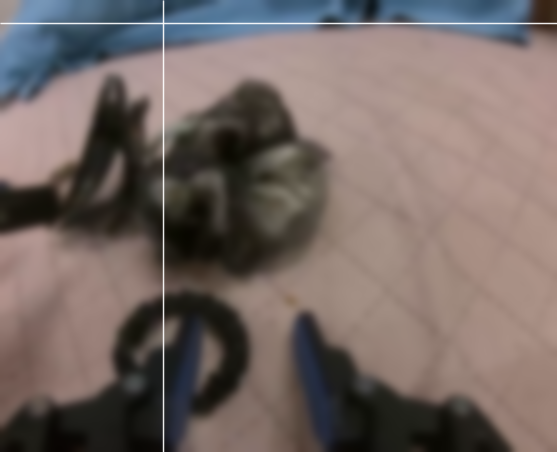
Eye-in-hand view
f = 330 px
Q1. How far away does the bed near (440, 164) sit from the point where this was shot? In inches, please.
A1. 6.8in

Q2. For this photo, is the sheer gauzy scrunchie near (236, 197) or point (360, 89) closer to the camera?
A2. the sheer gauzy scrunchie near (236, 197)

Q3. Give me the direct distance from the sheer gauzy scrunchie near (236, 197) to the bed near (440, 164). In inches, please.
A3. 4.7in

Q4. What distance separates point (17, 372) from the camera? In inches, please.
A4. 4.8in

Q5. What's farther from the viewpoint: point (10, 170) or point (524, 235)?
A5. point (10, 170)

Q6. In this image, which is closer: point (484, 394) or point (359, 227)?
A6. point (484, 394)

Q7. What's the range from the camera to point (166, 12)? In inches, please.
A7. 15.6in

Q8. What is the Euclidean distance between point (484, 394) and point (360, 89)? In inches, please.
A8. 8.6in

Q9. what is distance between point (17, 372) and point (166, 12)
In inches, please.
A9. 19.3in

